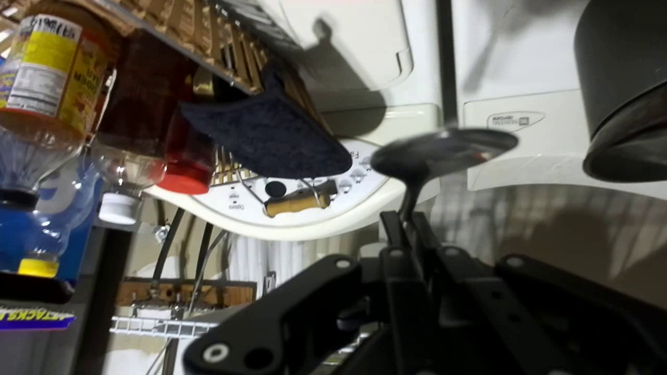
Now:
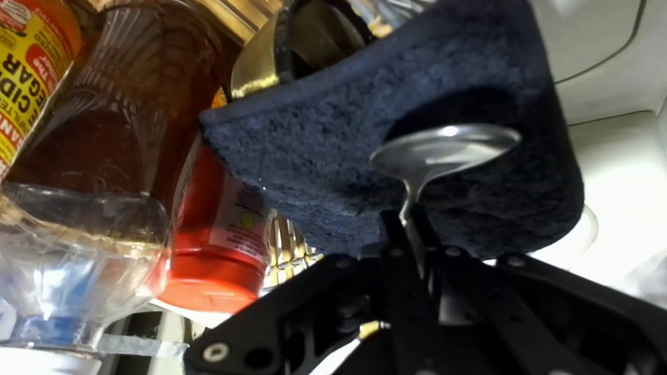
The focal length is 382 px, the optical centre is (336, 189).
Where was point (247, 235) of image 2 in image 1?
[202, 156]
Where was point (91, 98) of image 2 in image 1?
[130, 91]
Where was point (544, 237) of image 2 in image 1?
[338, 168]
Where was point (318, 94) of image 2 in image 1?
[225, 111]
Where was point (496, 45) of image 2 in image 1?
[281, 107]
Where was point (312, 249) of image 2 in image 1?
[240, 165]
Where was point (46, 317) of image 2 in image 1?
[120, 184]
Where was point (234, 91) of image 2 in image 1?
[195, 89]
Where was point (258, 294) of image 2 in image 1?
[207, 185]
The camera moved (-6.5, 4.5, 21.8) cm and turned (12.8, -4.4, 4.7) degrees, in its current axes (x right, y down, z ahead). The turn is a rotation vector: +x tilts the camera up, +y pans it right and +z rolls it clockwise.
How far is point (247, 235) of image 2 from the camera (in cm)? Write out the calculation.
Same point in image 1: (202, 156)
Lens distortion: small
With the camera's turn undone = (202, 156) rotated by (-12.8, 4.4, -4.7) degrees = (234, 251)
Shift in y = 251 - 235 = 16 px
Pixels from centre = 251 - 189 = 62 px
Depth = (focal length * move down - pixels from centre * move ahead) / shift = (382 * 4.5 - 62 * 21.8) / 16 = (1719 - 1351.6) / 16 = 367.4 / 16 = 23.0 cm
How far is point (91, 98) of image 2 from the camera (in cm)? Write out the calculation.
Same point in image 1: (130, 91)
Lens distortion: small
With the camera's turn undone = (130, 91) rotated by (-12.8, 4.4, -4.7) degrees = (168, 195)
Shift in y = 195 - 98 = 97 px
Pixels from centre = 195 - 189 = 6 px
Depth = (focal length * move down - pixels from centre * move ahead) / shift = (382 * 4.5 - 6 * 21.8) / 97 = (1719 - 130.8) / 97 = 1588.2 / 97 = 16.4 cm
